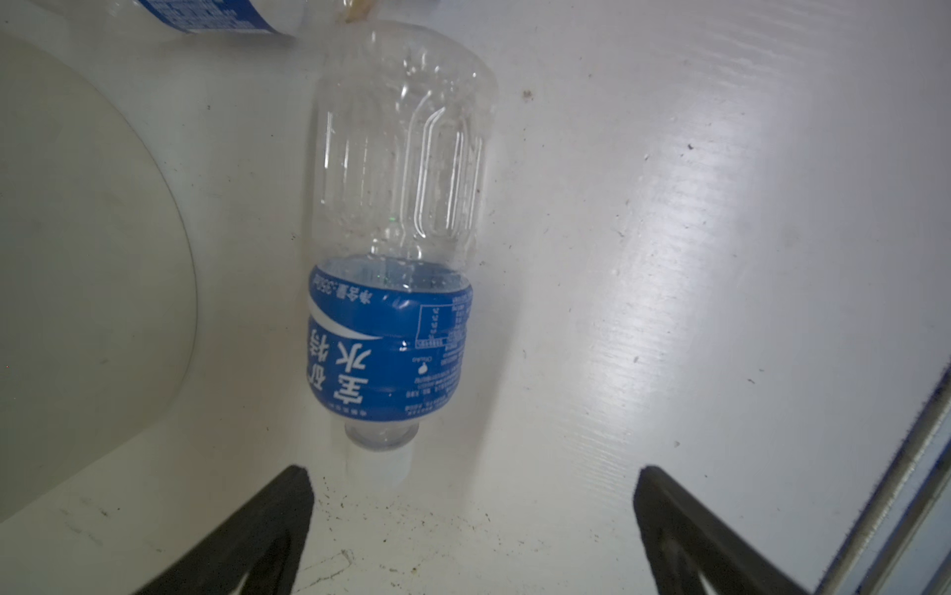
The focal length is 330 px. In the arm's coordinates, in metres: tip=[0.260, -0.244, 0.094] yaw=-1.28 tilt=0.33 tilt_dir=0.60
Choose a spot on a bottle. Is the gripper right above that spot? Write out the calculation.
Bottle: at (374, 174)
Where the gripper would land: (490, 376)
Gap right in the image ≈ -0.054 m
Gap up in the image ≈ 0.094 m
Image right, in the arm's axes = (cos(yaw), sin(yaw)) = (cos(-1.28), sin(-1.28)) = (0.287, -0.958)
Image up, in the arm's axes = (-sin(yaw), cos(yaw)) = (0.958, 0.287)
Move = gap right · image right + gap up · image up = -0.054 · (0.287, -0.958) + 0.094 · (0.958, 0.287) = (0.075, 0.079) m
Goal = tip + move = (0.260, -0.244) + (0.075, 0.079) = (0.335, -0.165) m
Length of the move = √(0.075² + 0.079²) = 0.109 m
Lined up (within 0.02 m)? 0.109 ≥ 0.02, so no
